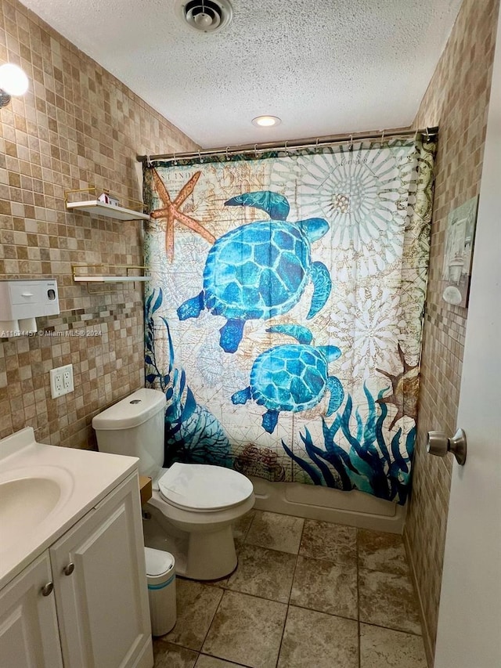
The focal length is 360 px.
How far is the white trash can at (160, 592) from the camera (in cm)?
146.8
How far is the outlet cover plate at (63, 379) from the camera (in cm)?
150.5
